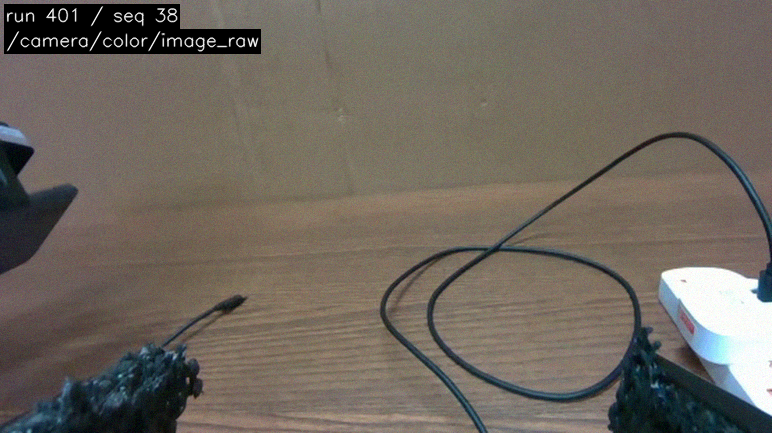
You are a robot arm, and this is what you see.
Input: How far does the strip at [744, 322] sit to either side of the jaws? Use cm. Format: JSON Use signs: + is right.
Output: {"right_cm": 20.4}
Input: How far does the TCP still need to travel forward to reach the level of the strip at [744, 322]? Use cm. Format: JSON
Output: {"estimate_cm": 14.6}
